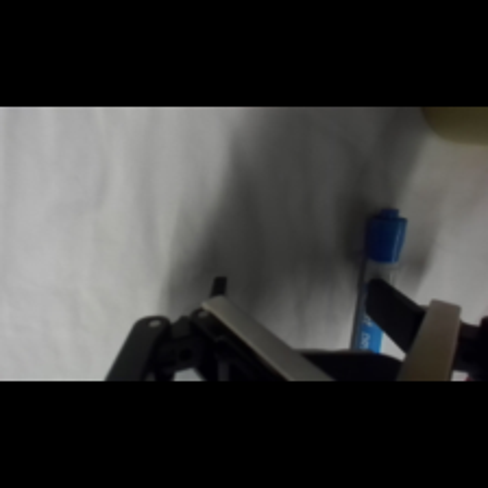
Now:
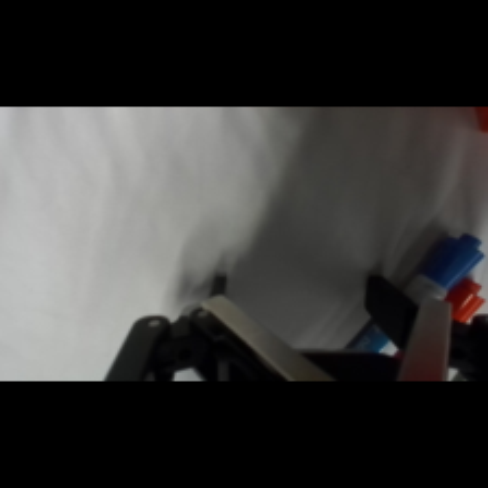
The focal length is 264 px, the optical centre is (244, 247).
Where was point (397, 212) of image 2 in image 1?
out of view
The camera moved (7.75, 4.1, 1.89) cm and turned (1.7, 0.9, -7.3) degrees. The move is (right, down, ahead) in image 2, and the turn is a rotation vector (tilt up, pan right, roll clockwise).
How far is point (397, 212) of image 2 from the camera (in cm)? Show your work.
In image 1: out of view, so can't triangulate
Depth ≈ 14.2 cm
